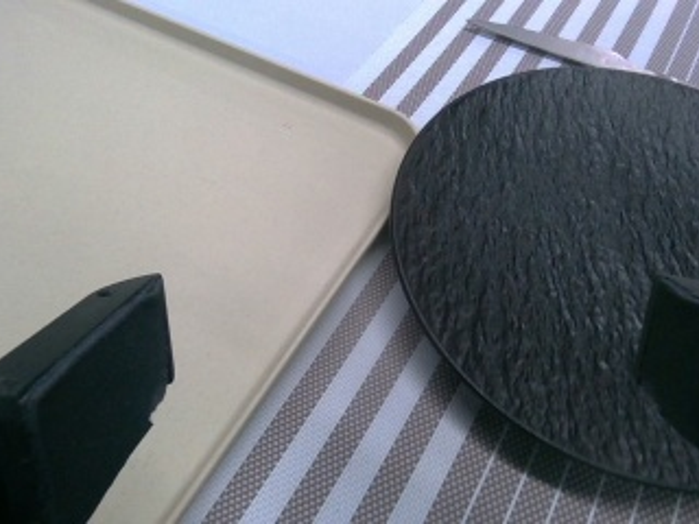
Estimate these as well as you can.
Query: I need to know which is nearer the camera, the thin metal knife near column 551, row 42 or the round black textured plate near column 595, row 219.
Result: The round black textured plate is the nearer one.
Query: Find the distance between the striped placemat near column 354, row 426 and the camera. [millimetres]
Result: 186mm from the camera.
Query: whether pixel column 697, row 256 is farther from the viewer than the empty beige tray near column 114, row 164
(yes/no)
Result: No
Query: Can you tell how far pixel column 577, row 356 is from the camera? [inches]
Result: I'd say 7.3in.
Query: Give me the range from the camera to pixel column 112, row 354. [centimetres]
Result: It's roughly 7.4cm from the lens.
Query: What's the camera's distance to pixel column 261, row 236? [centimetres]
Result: Pixel column 261, row 236 sits about 23.0cm away.
